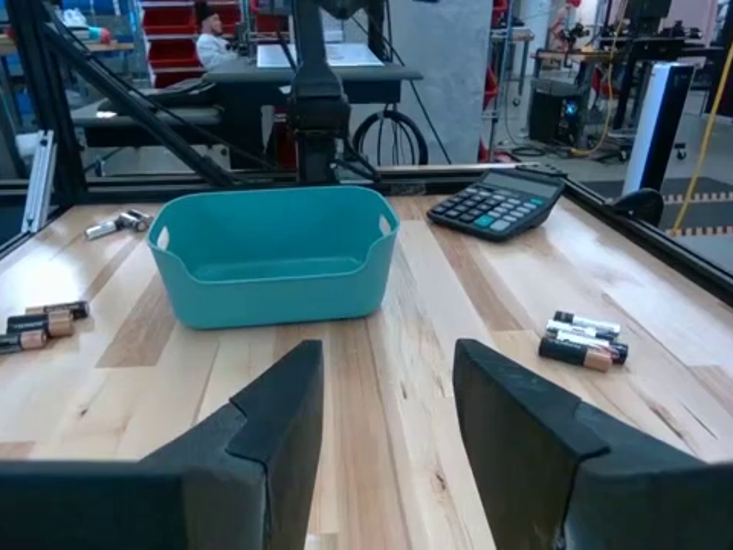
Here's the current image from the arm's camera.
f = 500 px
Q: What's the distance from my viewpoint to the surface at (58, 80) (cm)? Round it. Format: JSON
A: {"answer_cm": 63}
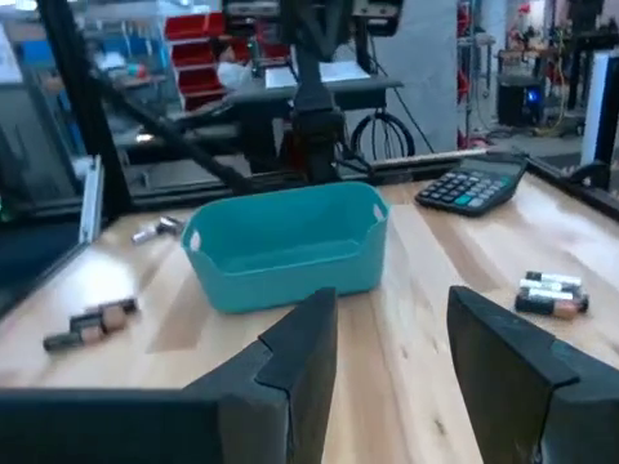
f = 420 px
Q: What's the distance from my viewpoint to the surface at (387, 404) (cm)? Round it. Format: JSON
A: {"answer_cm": 29}
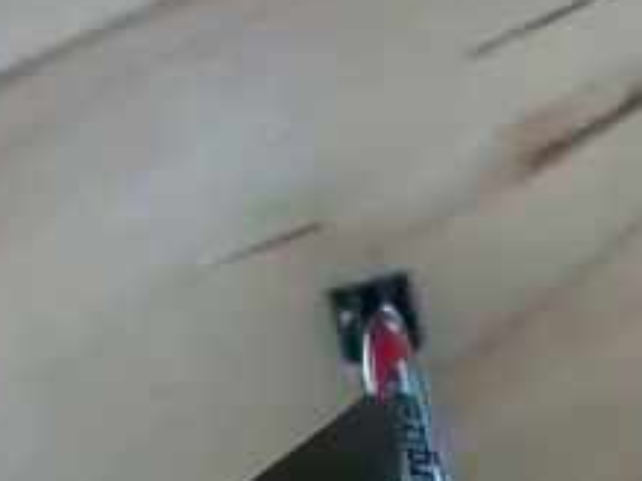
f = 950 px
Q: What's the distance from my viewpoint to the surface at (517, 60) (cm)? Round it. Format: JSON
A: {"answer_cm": 16}
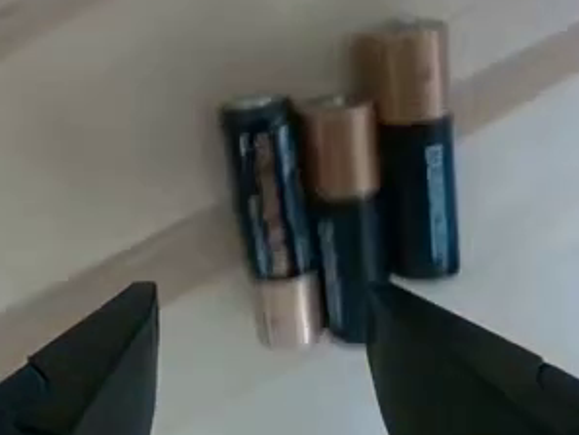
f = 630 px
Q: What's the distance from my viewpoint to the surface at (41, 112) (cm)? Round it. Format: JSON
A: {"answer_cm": 11}
